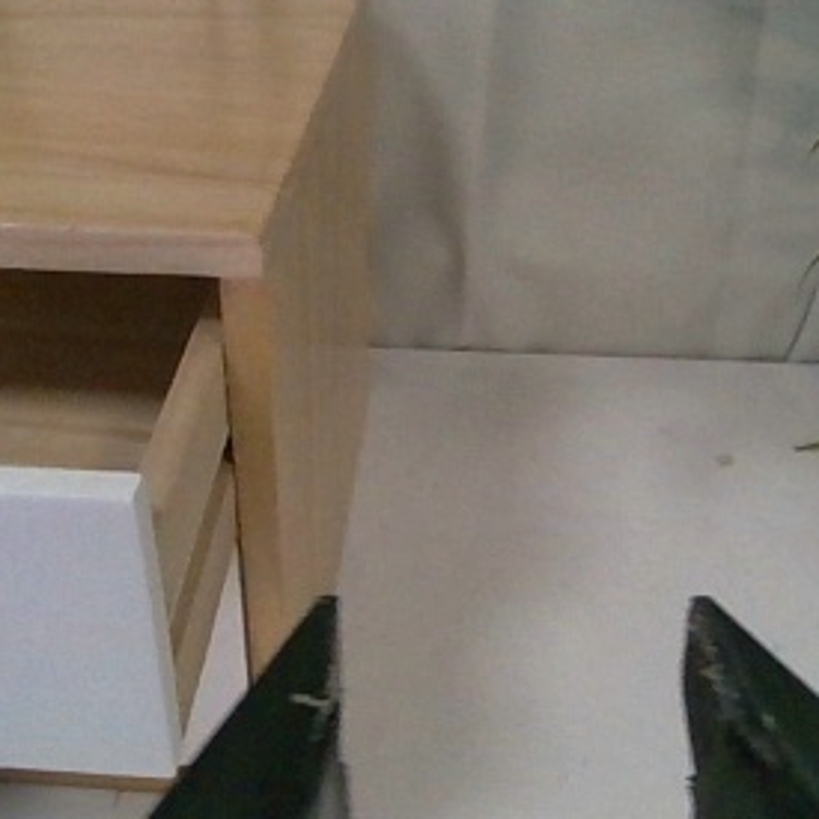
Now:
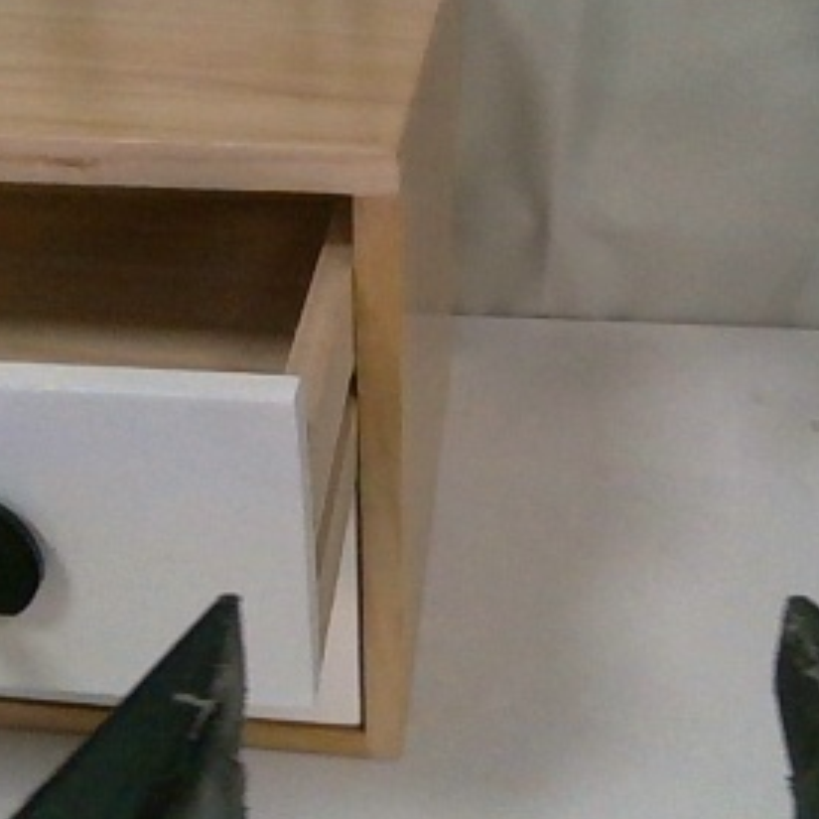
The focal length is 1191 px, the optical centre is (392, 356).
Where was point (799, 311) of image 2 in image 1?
[711, 344]
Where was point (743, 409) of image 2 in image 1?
[651, 443]
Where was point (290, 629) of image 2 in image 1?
[143, 707]
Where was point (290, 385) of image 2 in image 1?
[131, 484]
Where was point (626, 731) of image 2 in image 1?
[517, 771]
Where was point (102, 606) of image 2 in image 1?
out of view
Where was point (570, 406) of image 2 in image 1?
[483, 441]
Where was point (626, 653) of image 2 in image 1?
[522, 693]
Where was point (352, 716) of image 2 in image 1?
hidden
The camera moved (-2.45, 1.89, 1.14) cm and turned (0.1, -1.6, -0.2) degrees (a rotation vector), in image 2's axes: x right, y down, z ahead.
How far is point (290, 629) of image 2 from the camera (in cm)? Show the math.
Match in image 1: (143, 707)
Lens distortion: small
Corrected for the turn = (143, 707) rotated by (-0.1, 1.6, 0.2) degrees = (176, 707)
Shift in x = 176 - 290 = -114 px
Pixels from centre = 176 - 392 = -216 px
Depth = (focal length × move right - pixels from centre × move ahead) / shift = (1191 × (-2.45) - (-216) × 1.14) / (-114) = (-2917.95 - (-246.24)) / (-114) = -2671.71 / (-114) = 23.4 cm
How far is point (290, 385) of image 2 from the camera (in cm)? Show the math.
Match in image 1: (131, 484)
Lens distortion: small
Corrected for the turn = (131, 484) rotated by (-0.1, 1.6, 0.2) degrees = (165, 485)
Shift in x = 165 - 290 = -125 px
Pixels from centre = 165 - 392 = -227 px
Depth = (focal length × move right - pixels from centre × move ahead) / shift = (1191 × (-2.45) - (-227) × 1.14) / (-125) = (-2917.95 - (-258.78)) / (-125) = -2659.17 / (-125) = 21.3 cm
